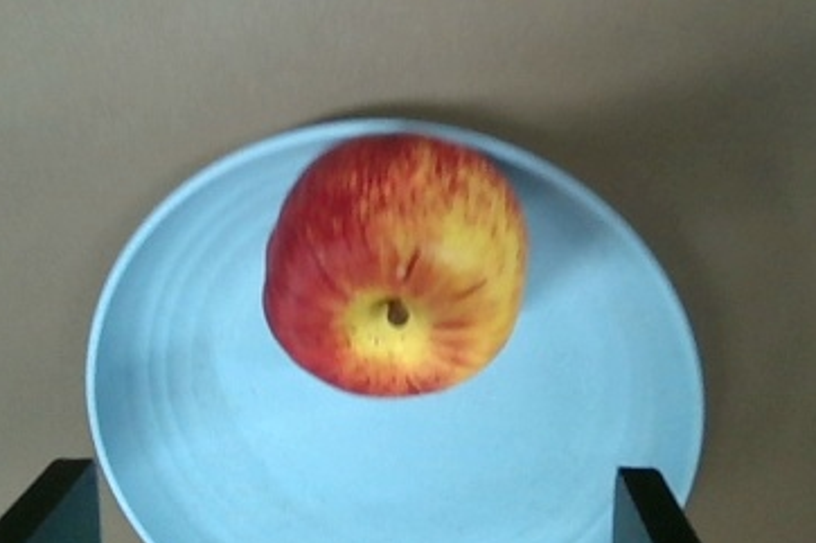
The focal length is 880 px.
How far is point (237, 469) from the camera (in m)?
0.312
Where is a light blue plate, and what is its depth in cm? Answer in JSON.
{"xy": [422, 532], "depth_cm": 31.4}
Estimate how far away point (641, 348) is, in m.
0.276
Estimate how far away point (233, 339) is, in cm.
29.8
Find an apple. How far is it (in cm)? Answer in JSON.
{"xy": [397, 239], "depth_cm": 21.3}
